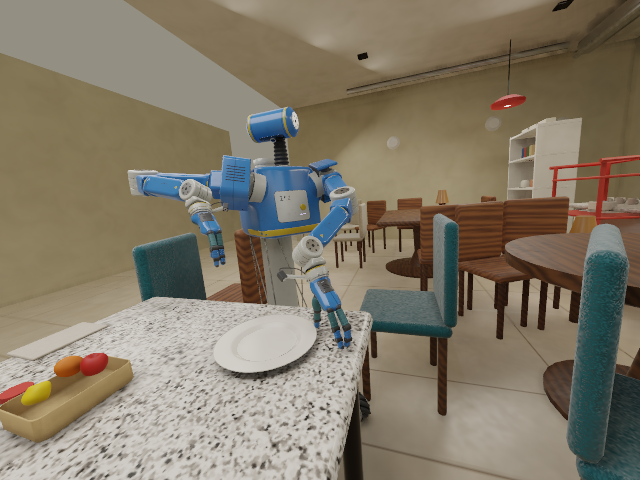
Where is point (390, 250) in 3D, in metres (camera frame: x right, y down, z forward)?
(1.383, 0.206, 4.872)

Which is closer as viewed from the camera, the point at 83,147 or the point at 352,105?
the point at 83,147

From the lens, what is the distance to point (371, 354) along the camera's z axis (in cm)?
173.6

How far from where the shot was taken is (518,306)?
2.285 metres

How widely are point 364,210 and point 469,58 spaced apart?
134.74 inches

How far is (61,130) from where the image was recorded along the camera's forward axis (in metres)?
3.973

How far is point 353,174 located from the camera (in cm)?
601.6

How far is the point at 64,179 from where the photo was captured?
157.31 inches

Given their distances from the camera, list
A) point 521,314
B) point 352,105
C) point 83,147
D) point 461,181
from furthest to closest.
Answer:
1. point 352,105
2. point 461,181
3. point 83,147
4. point 521,314

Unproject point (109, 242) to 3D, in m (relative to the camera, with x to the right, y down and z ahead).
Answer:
(-3.891, 0.046, 4.589)

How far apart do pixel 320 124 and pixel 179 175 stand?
574.0 centimetres

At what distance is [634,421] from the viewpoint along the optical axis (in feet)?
2.120

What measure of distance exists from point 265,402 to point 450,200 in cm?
594.5

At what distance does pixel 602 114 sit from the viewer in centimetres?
446.6

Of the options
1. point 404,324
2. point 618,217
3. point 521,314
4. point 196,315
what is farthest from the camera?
point 618,217

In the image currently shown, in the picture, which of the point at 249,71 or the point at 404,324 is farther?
the point at 249,71

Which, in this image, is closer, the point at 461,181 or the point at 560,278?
the point at 560,278

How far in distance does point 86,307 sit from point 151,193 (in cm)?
341.8

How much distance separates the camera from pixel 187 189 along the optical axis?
0.746 meters

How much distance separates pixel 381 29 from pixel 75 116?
5059mm

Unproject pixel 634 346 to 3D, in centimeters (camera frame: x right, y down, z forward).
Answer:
(207.6, 70.3, 163.9)

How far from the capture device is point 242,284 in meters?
1.464

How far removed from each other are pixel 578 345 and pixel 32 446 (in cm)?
105.4
